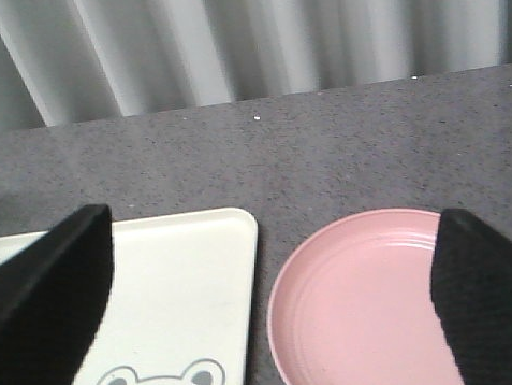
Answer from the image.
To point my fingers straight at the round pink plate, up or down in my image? Down.
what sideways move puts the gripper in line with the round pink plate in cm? Right by 6.1 centimeters.
